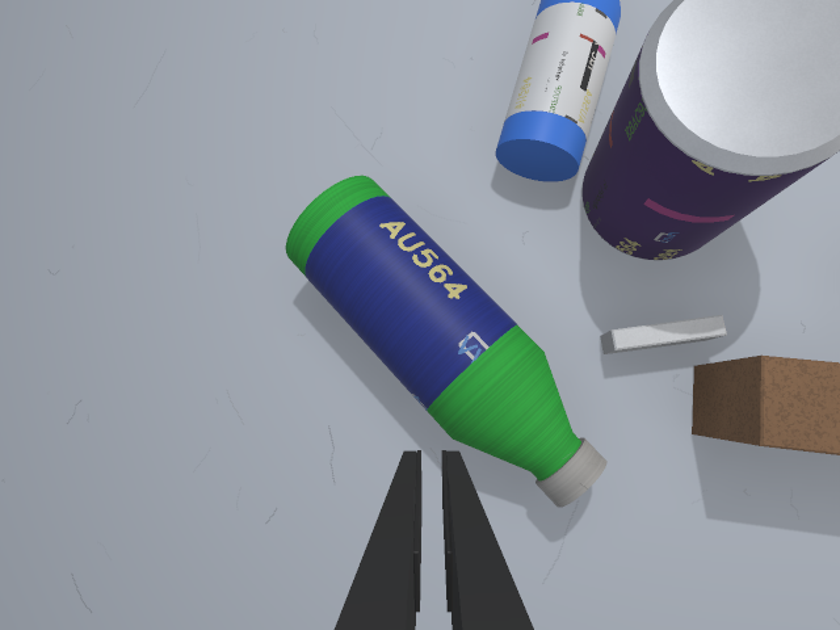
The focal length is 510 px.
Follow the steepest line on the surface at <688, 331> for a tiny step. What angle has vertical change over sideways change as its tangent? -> 1 deg
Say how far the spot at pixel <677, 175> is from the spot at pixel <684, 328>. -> 85 mm
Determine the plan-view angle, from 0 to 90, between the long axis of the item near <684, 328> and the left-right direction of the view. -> 7 deg
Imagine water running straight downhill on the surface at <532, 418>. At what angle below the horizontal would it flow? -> 27 deg
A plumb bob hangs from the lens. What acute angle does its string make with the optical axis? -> 12 deg
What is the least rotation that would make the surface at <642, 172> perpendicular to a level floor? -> 0 deg
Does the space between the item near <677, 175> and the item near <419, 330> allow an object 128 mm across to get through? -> no
